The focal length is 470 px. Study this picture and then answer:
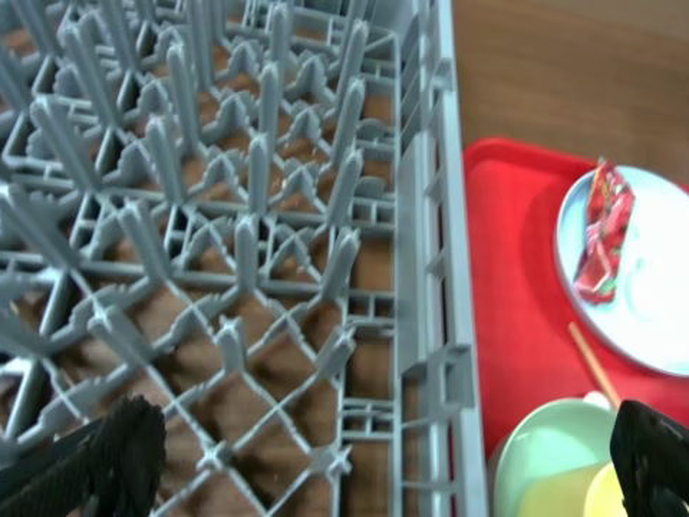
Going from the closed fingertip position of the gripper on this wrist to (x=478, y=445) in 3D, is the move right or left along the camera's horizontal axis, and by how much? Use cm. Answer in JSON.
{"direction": "right", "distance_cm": 5.0}

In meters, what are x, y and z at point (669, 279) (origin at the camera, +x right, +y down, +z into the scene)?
(0.279, 0.018, 0.373)

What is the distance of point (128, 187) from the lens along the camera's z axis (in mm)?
322

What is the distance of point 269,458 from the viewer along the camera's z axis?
0.893ft

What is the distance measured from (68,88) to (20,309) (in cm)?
15.8

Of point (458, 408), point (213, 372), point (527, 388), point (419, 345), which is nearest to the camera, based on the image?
point (458, 408)

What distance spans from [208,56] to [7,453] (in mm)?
266

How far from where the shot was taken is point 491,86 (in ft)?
1.44

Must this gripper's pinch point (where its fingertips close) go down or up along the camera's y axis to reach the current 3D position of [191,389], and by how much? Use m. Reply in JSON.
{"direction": "down", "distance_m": 0.039}

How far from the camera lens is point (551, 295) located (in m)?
0.35

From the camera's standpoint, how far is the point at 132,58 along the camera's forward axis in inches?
13.40

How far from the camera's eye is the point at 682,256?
384 millimetres

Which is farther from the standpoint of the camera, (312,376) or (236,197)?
(236,197)

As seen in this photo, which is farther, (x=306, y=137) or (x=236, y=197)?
(x=306, y=137)

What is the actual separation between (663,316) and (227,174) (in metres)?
0.36

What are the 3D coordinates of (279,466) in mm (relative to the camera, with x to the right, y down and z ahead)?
(-37, 120, 272)

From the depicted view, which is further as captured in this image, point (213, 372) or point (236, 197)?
point (236, 197)

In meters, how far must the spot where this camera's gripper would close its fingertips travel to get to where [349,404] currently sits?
0.20

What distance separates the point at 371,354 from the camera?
0.31m

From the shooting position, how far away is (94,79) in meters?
0.29

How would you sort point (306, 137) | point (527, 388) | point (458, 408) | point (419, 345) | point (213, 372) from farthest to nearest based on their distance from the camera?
1. point (306, 137)
2. point (527, 388)
3. point (213, 372)
4. point (419, 345)
5. point (458, 408)

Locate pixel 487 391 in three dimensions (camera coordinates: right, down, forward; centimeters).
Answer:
(9.8, 9.1, 31.0)

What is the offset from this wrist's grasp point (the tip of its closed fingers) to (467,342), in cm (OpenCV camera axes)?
(5.1, 0.6, 12.3)

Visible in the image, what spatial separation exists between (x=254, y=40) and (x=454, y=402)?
0.30 m

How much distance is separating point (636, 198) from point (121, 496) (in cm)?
44.6

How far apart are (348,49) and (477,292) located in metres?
0.22

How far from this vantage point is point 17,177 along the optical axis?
30.4 centimetres
